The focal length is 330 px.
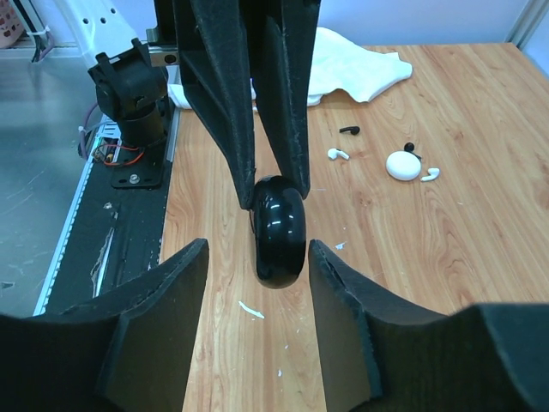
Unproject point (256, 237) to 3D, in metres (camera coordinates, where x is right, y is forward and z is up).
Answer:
(-0.007, 0.137, -0.014)

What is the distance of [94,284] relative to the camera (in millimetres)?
384

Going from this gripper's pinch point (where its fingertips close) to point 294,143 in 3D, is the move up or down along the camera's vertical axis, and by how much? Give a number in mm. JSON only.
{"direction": "up", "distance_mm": 44}

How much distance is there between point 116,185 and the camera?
466 millimetres

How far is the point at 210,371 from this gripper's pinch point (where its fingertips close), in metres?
0.245

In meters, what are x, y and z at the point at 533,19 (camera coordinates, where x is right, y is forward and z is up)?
(0.554, 0.701, 0.390)

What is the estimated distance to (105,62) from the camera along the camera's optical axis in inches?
15.10

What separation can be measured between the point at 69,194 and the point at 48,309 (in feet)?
0.542

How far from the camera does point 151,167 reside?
48.7cm

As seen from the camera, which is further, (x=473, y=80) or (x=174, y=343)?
(x=473, y=80)

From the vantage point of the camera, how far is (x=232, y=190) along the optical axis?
1.554 ft

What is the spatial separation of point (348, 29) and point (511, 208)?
0.489 m

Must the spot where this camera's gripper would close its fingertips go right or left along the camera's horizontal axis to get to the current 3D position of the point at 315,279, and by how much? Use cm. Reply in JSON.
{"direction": "right", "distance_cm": 2.3}

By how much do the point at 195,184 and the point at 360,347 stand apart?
43.6 centimetres

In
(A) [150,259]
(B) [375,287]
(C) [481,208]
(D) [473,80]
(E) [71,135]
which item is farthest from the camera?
(D) [473,80]

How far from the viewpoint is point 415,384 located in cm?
4.9

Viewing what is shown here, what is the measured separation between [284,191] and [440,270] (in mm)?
346

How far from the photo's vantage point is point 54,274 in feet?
1.281

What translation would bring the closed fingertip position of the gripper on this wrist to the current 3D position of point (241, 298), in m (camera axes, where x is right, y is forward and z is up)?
(-0.028, 0.232, -0.088)

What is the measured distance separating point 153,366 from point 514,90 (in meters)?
0.776

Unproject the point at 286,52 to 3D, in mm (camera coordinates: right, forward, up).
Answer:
(6, 129, 58)

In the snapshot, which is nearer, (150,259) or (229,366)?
(229,366)

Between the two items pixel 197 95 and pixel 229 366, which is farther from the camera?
pixel 229 366

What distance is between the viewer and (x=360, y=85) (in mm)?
595

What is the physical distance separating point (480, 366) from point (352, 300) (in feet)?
0.155

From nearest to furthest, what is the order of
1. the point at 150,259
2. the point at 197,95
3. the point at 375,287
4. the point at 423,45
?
the point at 375,287 < the point at 197,95 < the point at 150,259 < the point at 423,45

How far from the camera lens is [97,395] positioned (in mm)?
61
